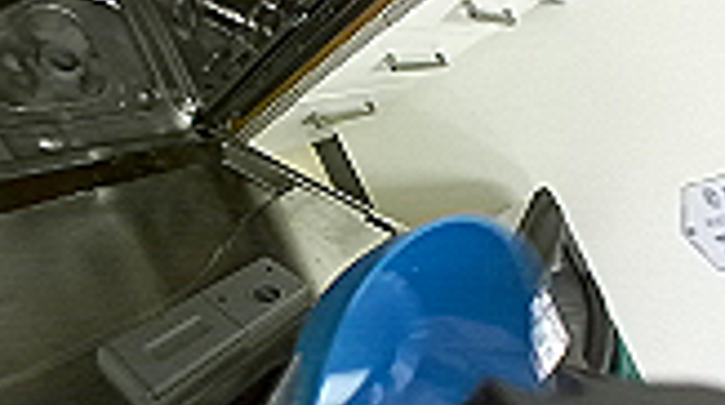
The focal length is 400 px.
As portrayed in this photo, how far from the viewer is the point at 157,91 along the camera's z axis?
79.0cm

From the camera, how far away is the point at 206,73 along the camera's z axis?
0.817m

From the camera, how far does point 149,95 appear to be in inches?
30.65

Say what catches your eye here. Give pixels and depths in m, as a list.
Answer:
- blue bowl (433, 327): 0.215 m

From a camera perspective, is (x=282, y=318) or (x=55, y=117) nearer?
(x=282, y=318)

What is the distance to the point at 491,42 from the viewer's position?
3.378 feet

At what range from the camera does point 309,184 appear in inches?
27.70

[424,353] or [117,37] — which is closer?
[424,353]

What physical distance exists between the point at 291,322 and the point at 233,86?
1.784 ft

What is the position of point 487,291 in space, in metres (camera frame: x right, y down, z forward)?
(0.065, 0.047, 0.212)

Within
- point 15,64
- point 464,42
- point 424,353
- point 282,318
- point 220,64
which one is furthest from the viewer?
point 464,42

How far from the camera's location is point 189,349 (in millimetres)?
360

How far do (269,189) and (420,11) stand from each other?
40.8 centimetres

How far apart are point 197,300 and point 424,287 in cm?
28.7

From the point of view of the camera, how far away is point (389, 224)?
0.625 metres

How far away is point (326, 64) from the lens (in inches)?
28.58

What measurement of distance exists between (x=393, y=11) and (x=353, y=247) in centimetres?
40.6

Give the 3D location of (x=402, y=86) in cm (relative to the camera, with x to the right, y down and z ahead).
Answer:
(10.7, -31.1, 108.5)
